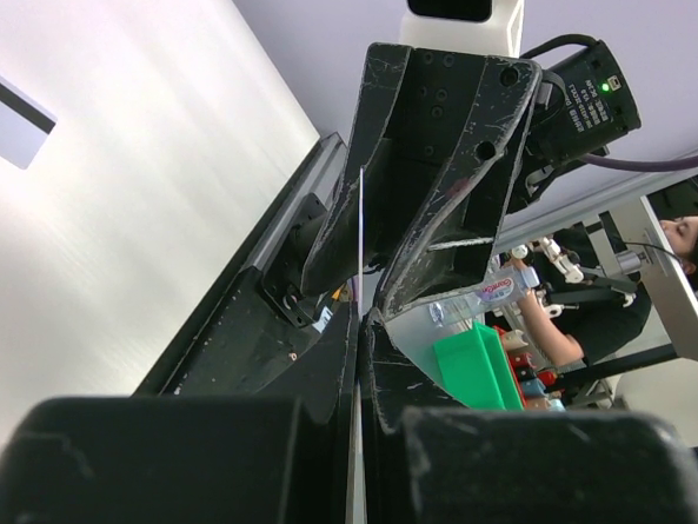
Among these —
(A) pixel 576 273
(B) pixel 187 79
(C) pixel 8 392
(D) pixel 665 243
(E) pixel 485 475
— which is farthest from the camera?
(A) pixel 576 273

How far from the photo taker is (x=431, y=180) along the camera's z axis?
215 millimetres

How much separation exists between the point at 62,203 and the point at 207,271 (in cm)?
11.7

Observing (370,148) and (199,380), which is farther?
(199,380)

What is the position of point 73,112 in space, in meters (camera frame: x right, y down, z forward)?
(-0.192, -0.104, 0.319)

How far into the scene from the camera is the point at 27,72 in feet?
0.984

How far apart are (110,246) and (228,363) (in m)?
0.119

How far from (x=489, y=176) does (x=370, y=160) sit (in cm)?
5.5

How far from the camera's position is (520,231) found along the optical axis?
2.555ft

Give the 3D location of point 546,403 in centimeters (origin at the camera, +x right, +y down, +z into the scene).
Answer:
(32.6, 23.3, 75.1)

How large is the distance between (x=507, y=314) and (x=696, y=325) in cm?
52.6

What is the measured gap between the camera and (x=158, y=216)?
35.0cm

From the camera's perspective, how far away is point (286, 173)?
55.1cm

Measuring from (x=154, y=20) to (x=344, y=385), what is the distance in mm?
477

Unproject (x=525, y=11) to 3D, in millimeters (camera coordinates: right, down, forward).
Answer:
(236, -335, 603)

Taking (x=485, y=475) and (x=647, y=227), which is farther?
(x=647, y=227)

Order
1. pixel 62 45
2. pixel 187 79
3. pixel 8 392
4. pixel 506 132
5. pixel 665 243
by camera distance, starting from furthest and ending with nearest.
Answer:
pixel 665 243, pixel 187 79, pixel 62 45, pixel 8 392, pixel 506 132

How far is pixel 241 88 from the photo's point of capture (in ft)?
1.767

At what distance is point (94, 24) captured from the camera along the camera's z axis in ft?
1.211

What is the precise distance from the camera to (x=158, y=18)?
0.448 meters

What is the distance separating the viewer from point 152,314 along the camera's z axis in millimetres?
312

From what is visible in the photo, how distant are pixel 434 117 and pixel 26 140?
248 mm
